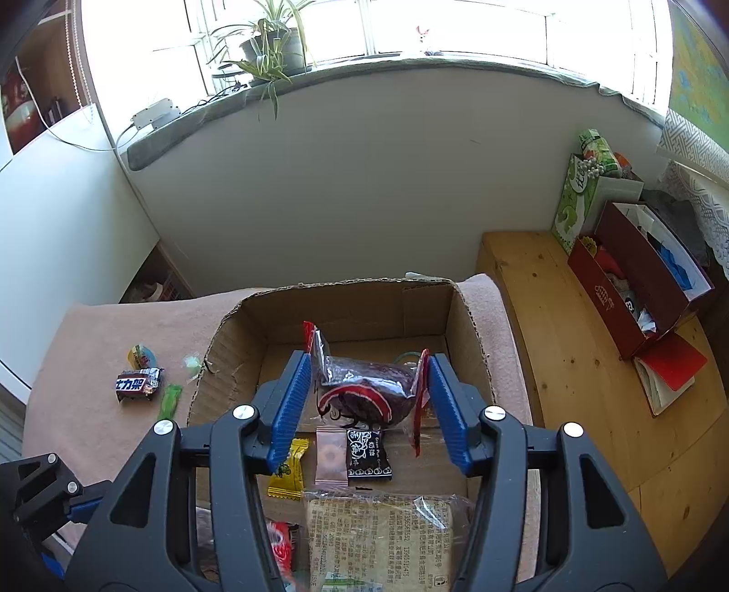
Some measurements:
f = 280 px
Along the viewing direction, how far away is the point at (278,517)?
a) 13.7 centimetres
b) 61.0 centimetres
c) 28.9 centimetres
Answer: a) 13.7 centimetres
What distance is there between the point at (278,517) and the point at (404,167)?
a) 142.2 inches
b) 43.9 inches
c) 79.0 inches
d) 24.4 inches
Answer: d) 24.4 inches
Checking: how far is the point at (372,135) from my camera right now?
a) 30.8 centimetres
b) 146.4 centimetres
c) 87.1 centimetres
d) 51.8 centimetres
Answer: d) 51.8 centimetres
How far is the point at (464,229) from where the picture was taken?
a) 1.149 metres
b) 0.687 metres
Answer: b) 0.687 metres
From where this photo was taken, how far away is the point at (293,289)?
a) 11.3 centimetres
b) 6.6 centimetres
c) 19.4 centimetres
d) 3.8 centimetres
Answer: c) 19.4 centimetres
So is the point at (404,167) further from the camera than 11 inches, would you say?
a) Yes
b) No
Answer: a) Yes
